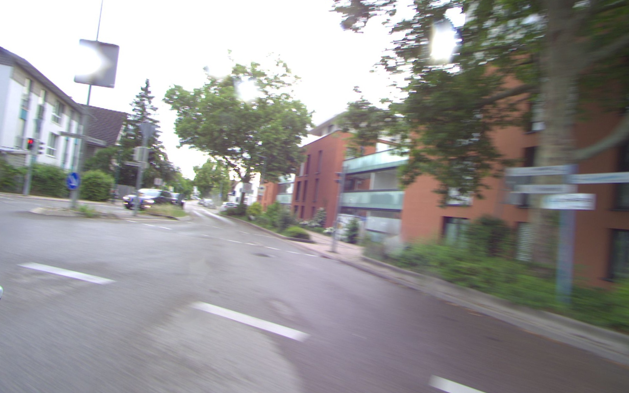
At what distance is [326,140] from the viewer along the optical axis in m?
33.9

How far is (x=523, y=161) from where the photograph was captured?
11023 mm

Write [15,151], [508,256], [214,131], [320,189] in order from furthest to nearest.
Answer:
[320,189] → [214,131] → [15,151] → [508,256]

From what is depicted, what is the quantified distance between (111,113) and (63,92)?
22428 millimetres

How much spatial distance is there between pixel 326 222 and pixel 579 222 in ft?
70.8

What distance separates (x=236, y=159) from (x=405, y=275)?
100 feet

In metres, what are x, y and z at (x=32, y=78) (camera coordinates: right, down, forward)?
(-20.54, -8.31, 24.58)

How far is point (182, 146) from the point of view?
30732mm

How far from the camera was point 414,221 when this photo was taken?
1908 cm

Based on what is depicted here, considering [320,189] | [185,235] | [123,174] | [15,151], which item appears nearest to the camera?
[185,235]

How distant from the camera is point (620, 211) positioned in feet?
33.0

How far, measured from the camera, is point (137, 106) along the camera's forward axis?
44929 millimetres

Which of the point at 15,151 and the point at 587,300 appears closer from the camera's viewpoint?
the point at 587,300

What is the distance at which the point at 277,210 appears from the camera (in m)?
20.7

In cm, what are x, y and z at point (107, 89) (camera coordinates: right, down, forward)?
(-741, -369, 1205)

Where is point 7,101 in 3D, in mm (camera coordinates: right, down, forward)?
(-20037, -5980, 21936)

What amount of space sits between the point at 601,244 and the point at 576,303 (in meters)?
6.38

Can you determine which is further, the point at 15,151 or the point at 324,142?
the point at 324,142

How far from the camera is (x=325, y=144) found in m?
33.8

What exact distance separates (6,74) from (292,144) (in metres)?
19.5

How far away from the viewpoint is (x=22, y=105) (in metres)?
23.7

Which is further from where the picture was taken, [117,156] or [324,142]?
[117,156]

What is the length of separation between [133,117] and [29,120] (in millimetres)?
20538
